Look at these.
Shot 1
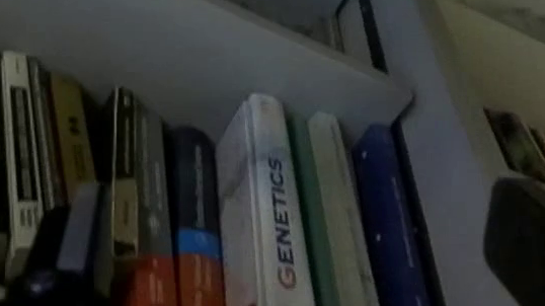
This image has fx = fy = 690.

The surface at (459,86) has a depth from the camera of 66.1 centimetres.
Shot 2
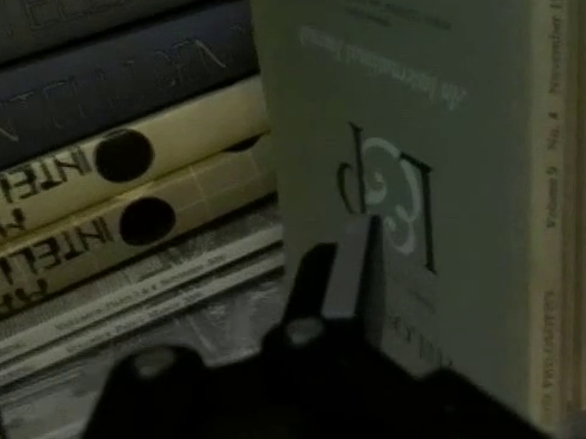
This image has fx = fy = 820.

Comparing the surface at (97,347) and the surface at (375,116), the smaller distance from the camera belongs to the surface at (375,116).
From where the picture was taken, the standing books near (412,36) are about 22.7 centimetres away.
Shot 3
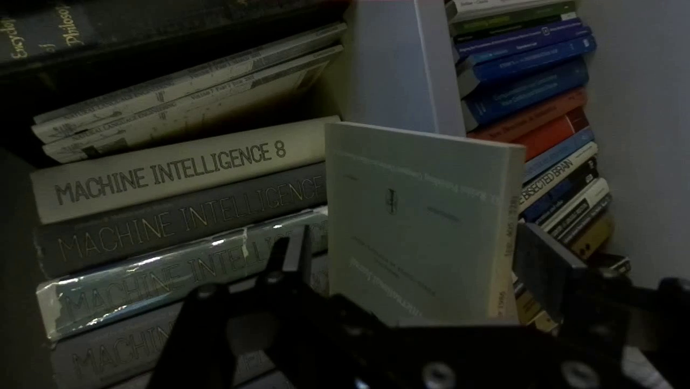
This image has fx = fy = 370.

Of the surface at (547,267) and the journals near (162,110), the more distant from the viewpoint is the journals near (162,110).
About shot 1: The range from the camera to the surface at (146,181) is 59.4 centimetres.
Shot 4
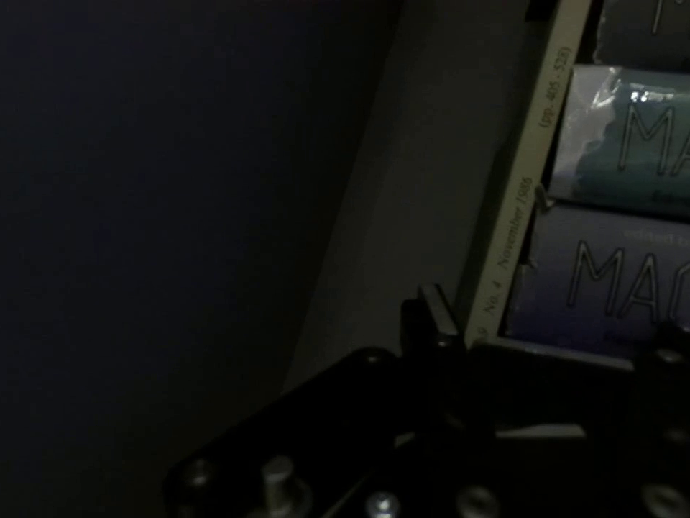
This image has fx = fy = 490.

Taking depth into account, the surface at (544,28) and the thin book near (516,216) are 21.3 centimetres apart.
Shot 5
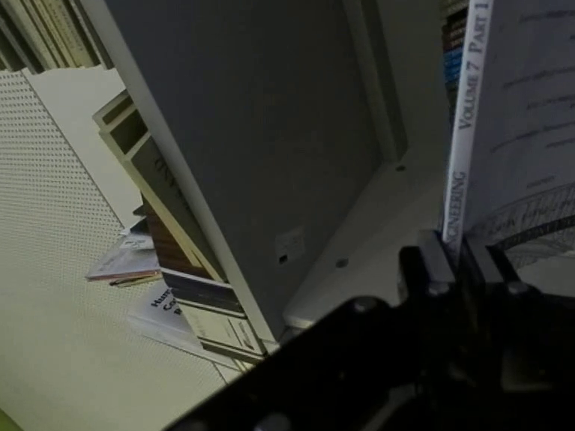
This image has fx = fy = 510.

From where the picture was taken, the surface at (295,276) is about 56.1 centimetres away.
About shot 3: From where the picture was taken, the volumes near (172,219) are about 29.5 centimetres away.
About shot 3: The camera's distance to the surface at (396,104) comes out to 27.5 centimetres.
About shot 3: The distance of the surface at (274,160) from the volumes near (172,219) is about 9.8 centimetres.
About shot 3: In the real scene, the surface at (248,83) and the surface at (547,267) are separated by 25.5 centimetres, point to point.
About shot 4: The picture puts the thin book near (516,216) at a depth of 14.6 centimetres.
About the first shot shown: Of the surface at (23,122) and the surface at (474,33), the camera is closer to the surface at (23,122).
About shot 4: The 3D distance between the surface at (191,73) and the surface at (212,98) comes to 1.3 centimetres.
